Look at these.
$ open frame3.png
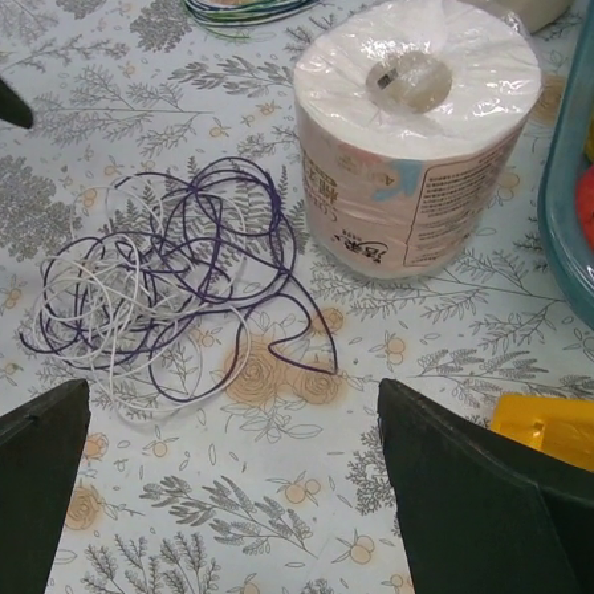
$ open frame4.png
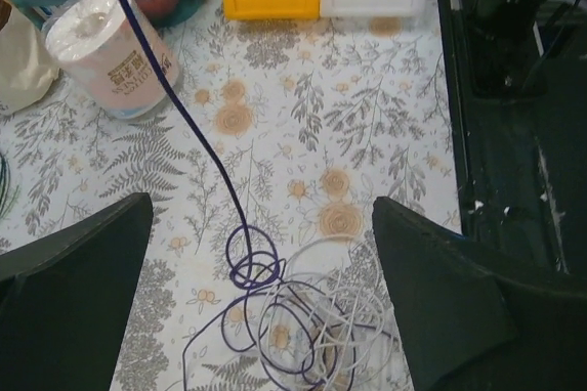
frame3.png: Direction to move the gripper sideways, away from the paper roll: left.
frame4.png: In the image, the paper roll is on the left.
